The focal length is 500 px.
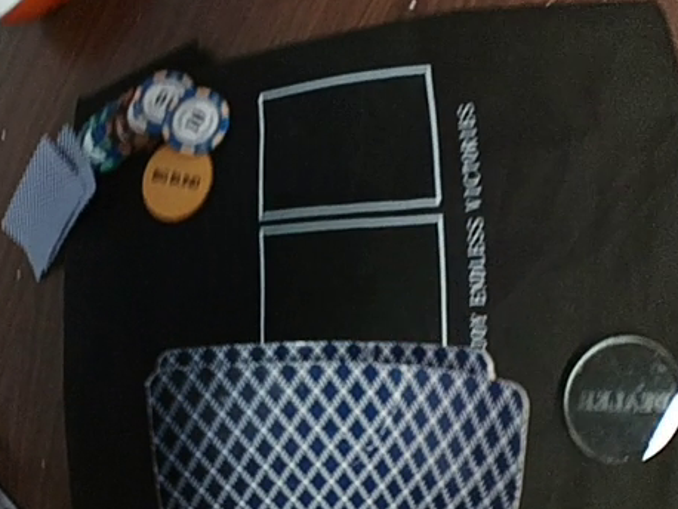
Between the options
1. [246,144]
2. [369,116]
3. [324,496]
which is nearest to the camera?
[324,496]

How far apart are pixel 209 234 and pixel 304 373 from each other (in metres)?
0.212

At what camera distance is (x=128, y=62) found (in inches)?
12.08

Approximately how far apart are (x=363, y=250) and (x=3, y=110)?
0.334m

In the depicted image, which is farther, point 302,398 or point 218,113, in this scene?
point 218,113

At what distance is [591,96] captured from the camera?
21.7cm

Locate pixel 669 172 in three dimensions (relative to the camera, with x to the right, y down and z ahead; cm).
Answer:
(16.0, -4.3, 20.4)

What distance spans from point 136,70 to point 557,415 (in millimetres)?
326

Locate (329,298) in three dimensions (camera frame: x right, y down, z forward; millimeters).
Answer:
(-5, 22, 249)

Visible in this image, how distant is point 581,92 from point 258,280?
19.2 centimetres

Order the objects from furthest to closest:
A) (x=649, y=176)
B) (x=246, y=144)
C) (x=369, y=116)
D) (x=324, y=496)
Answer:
(x=246, y=144) → (x=369, y=116) → (x=649, y=176) → (x=324, y=496)

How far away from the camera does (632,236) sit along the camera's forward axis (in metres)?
0.209

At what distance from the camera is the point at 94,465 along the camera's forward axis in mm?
278

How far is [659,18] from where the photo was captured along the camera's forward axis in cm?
20.5

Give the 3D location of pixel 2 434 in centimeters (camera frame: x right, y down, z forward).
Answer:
(-27.0, 13.9, 31.6)

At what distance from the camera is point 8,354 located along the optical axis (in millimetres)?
318

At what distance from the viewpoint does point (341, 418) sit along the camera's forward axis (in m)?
0.071

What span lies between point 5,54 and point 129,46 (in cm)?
16.3

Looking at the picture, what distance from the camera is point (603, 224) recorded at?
21.4cm

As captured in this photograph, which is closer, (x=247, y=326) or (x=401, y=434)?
(x=401, y=434)

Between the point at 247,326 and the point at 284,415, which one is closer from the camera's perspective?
the point at 284,415

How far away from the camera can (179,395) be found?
2.94 inches

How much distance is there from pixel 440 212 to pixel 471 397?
175 millimetres
